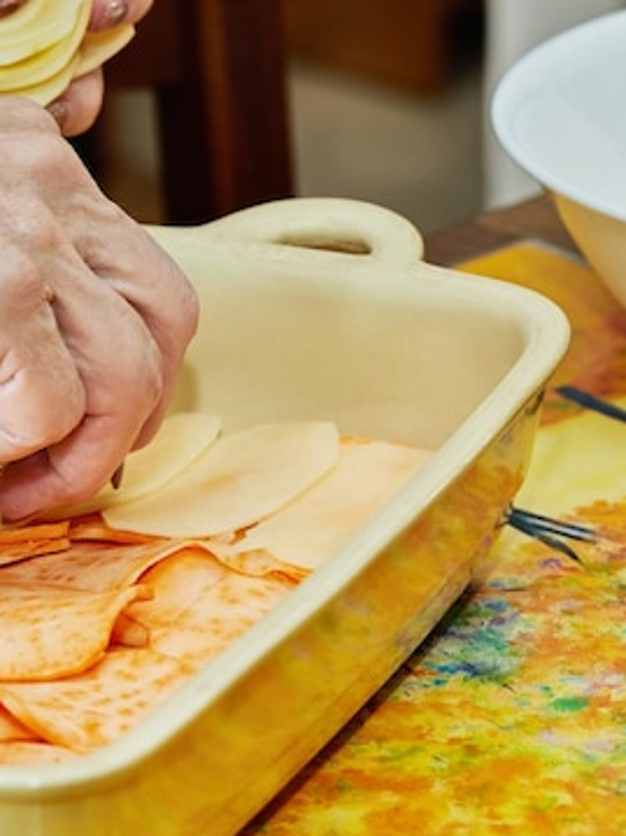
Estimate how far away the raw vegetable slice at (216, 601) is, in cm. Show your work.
Endpoints: (116, 632), (293, 584)
Actual size ≈ 6.1 cm
Apparent size = √((293 − 116)² + (632 − 584)²) = 183 px
Focal length ≈ 3160 px
Distance = focal length × actual size / apparent size = 3160 × 6.1 / 183 = 105.3 cm
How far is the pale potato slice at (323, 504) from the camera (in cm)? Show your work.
Endpoints: (233, 550), (428, 452)
Actual size ≈ 7.7 cm
Apparent size = √((428 − 233)² + (550 − 452)²) = 218 px
Distance = focal length × actual size / apparent size = 3160 × 7.7 / 218 = 111.6 cm
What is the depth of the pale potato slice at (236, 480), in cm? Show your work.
Endpoints: (153, 536), (331, 423)
Actual size ≈ 7.6 cm
Apparent size = √((331 − 153)² + (536 − 423)²) = 211 px
Distance = focal length × actual size / apparent size = 3160 × 7.6 / 211 = 113.8 cm
